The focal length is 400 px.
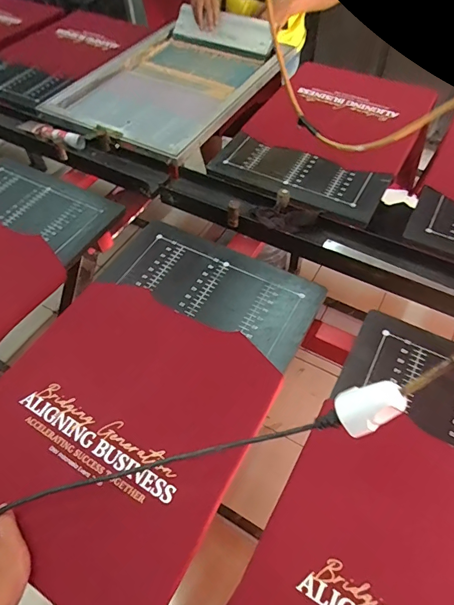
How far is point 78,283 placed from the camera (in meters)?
1.028

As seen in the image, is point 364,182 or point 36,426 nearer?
point 36,426

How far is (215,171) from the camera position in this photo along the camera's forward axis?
0.982m

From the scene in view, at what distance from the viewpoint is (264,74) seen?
1.195 metres

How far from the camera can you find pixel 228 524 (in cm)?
125.5

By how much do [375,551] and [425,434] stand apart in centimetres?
18.1

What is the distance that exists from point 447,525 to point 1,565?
0.563m

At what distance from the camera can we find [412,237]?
2.668ft

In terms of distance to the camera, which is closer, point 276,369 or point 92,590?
point 92,590

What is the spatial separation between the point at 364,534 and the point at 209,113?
1.092 metres

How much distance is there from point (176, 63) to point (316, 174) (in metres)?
0.795

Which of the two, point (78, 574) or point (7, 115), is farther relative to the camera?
point (7, 115)

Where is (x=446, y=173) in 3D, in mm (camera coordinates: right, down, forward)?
(590, -347, 1076)

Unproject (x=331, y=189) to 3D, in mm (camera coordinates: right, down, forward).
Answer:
(239, -258, 911)

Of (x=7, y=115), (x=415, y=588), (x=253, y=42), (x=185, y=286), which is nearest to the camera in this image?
(x=415, y=588)

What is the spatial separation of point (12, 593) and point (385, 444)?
510mm

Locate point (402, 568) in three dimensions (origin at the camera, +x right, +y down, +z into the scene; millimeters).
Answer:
(218, 331, 498)

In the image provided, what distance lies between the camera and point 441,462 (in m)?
0.568

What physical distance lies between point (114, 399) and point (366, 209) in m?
0.652

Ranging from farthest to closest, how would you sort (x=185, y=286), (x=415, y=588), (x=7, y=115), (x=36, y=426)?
(x=7, y=115) → (x=185, y=286) → (x=36, y=426) → (x=415, y=588)

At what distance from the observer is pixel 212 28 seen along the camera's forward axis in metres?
1.380

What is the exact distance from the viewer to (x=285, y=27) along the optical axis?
1.406 meters

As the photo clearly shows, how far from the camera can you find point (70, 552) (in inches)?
20.34
